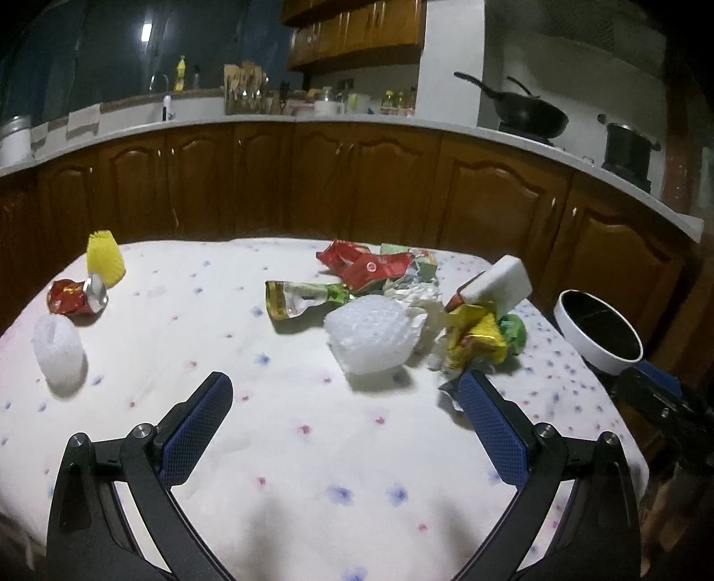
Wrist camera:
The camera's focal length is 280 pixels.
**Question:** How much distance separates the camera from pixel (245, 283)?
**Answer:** about 35 cm

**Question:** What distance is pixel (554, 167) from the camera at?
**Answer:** about 54 cm

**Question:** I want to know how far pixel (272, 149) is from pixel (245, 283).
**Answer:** about 127 cm

